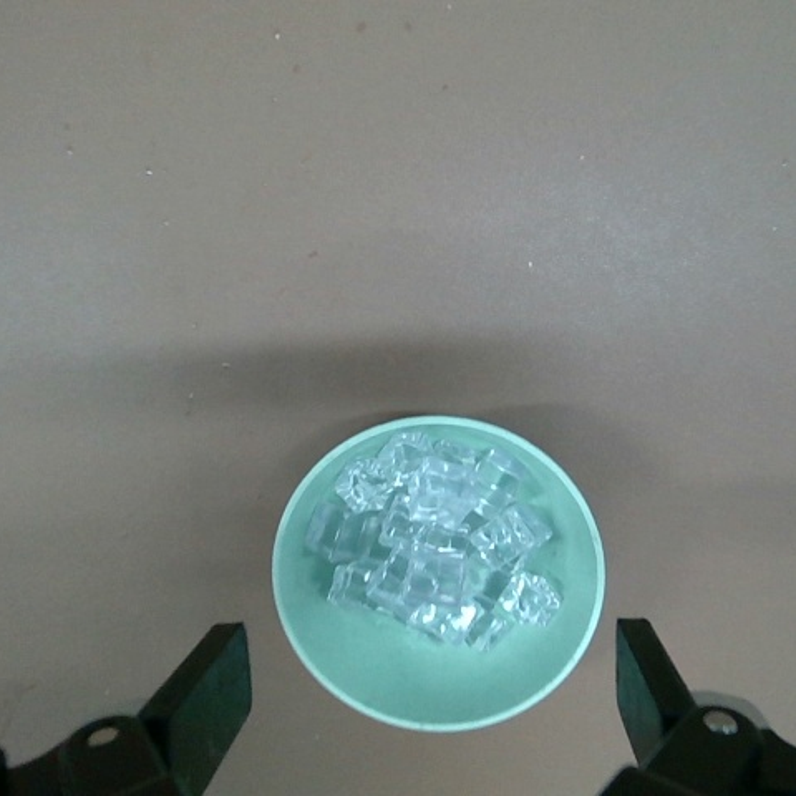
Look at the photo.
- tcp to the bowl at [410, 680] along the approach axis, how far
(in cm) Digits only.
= 11.5
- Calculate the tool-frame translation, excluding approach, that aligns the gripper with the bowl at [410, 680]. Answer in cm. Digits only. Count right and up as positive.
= -1.7, -8.0
